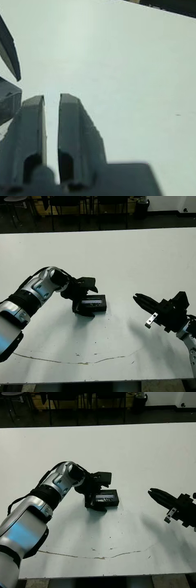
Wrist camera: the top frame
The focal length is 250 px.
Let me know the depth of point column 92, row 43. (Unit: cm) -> 39.3 cm.
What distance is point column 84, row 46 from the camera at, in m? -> Looks like 0.380 m.
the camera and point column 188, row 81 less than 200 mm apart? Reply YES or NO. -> NO.
